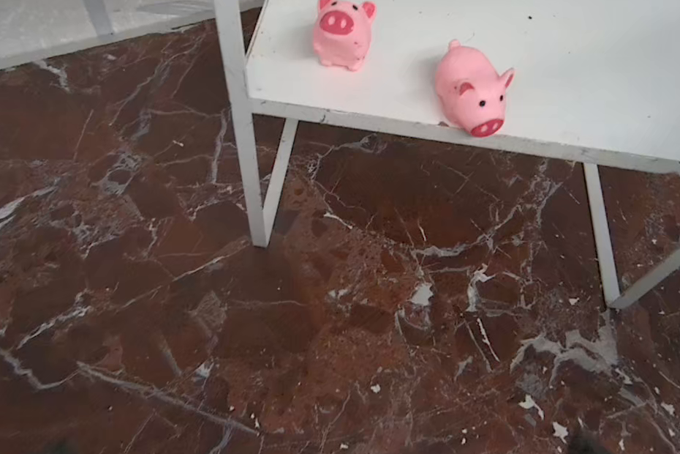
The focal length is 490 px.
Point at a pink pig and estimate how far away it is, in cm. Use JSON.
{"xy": [472, 88], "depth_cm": 24.8}
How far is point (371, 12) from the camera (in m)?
0.265
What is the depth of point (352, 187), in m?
0.445
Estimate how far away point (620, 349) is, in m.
0.370
